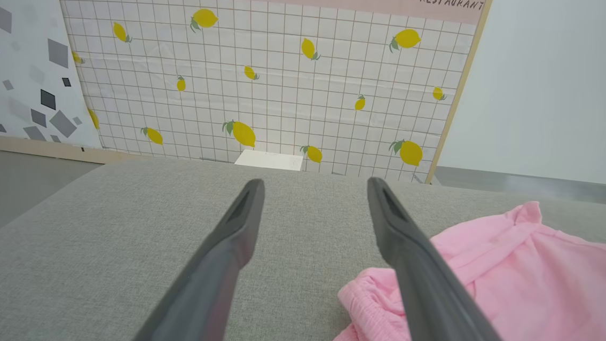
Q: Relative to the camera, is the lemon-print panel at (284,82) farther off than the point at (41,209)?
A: yes
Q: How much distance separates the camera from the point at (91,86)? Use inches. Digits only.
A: 35.8
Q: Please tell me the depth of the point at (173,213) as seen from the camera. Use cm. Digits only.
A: 31.4
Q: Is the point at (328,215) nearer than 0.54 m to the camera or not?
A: yes
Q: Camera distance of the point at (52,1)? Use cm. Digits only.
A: 76.8
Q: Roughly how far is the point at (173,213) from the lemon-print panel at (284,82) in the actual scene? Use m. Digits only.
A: 0.627
